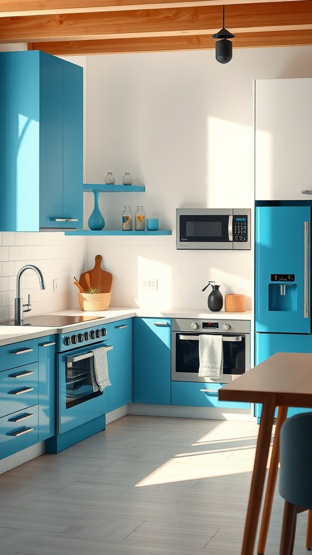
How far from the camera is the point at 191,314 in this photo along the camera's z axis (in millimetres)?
6266

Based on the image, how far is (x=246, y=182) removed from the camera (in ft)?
21.6

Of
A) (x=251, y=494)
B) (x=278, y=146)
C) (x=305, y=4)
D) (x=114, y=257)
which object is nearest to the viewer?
(x=251, y=494)

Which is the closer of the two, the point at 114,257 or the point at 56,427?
the point at 56,427

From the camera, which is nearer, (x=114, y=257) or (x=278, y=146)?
(x=278, y=146)

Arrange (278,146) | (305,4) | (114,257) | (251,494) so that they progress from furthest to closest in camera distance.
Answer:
(114,257)
(278,146)
(305,4)
(251,494)

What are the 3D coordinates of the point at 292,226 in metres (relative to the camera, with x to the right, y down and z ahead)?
(1.12, -0.42, 5.84)

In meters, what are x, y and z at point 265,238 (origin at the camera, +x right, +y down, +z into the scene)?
(0.91, -0.33, 5.89)

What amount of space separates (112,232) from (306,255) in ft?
5.96

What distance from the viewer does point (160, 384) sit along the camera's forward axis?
251 inches

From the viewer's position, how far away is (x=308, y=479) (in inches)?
96.0

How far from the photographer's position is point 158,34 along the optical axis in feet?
17.0

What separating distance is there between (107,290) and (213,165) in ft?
5.16

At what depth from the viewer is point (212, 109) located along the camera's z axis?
6.63 m

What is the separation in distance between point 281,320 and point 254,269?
0.47m

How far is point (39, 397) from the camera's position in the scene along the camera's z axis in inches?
195

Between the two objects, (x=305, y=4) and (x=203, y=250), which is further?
(x=203, y=250)

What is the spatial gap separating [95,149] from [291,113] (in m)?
2.07

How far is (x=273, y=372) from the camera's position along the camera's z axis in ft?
10.4

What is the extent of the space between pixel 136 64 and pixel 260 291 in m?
2.58

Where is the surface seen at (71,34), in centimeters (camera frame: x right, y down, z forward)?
(-62, -179, 521)

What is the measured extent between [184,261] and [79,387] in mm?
1853

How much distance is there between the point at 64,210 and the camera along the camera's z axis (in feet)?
18.3
